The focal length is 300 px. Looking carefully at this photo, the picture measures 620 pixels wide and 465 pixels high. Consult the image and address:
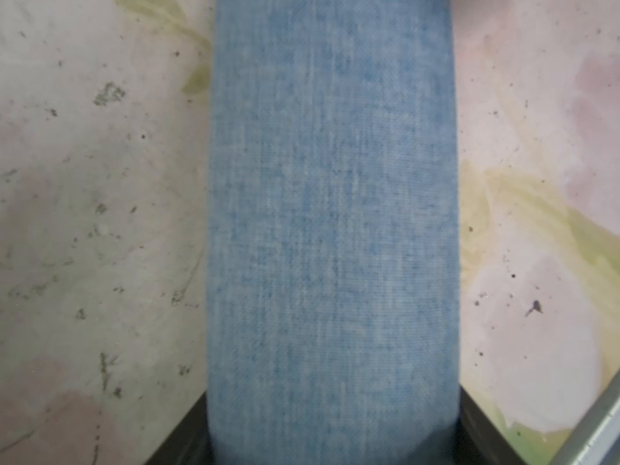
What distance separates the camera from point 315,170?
2.57 inches

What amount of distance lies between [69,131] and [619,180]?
0.214 m

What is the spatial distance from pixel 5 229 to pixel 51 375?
0.146ft

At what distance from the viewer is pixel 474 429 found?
0.073 meters

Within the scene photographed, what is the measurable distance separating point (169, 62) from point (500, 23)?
0.132 m

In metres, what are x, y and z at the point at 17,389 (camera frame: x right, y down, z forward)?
(-0.088, 0.044, 0.099)

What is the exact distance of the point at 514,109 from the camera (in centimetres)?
11.4

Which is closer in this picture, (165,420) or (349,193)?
(349,193)

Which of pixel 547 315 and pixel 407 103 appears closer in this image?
pixel 407 103

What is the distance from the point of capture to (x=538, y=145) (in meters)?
0.115

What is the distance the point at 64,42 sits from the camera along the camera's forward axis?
102mm

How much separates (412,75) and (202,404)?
0.100m

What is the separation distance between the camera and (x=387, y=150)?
0.066 m

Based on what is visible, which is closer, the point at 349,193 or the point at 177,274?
the point at 349,193

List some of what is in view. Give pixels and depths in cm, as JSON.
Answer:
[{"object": "blue eyeglass case", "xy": [331, 217], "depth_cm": 6.5}]

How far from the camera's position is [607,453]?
11.4 cm

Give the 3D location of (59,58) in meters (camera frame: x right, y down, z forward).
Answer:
(-0.082, -0.054, 0.102)

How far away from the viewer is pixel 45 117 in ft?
0.332
